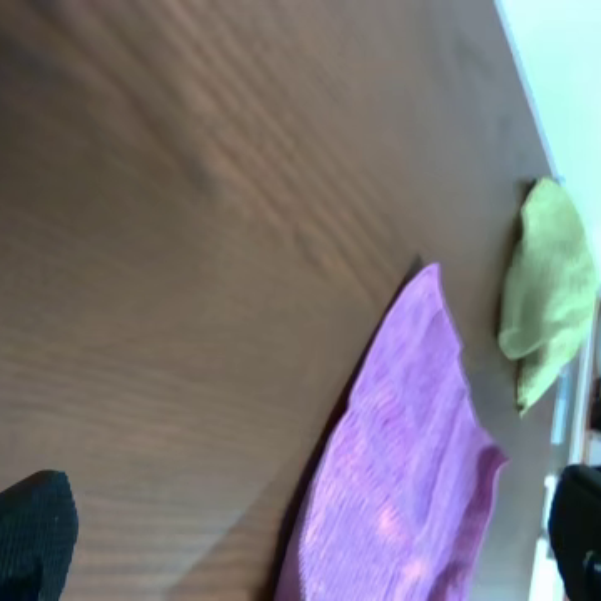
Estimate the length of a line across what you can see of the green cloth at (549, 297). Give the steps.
Physical size ≈ 28.2 cm
Edge pixels: (523, 413), (571, 203)
Size in pixels = √((571 − 523)² + (413 − 203)²) = 215 px
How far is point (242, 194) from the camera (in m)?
0.246
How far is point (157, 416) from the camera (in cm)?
21.5
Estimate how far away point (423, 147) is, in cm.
40.7
